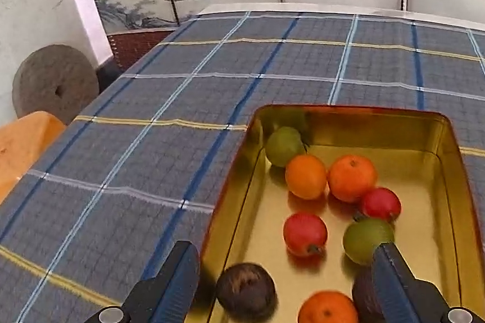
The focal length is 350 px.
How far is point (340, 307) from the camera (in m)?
0.193
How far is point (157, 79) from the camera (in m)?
0.479
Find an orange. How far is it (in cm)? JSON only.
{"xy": [328, 321], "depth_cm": 18.8}
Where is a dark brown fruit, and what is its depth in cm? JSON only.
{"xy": [246, 291], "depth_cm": 21.0}
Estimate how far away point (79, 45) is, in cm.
150.2
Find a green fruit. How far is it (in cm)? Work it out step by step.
Location: (367, 239)
Edge pixels: (345, 255), (384, 221)
Size in the image = √((384 - 345)² + (255 - 221)²) = 52 px
True size ≈ 3.6 cm
Depth = focal length × true size / size in the image = 350 × 3.6 / 52 = 24.2 cm
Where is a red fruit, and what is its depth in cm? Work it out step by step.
Location: (306, 233)
Edge pixels: (283, 235), (327, 235)
Size in the image = 327 - 283 = 44 px
True size ≈ 3.1 cm
Depth = focal length × true size / size in the image = 350 × 3.1 / 44 = 24.7 cm
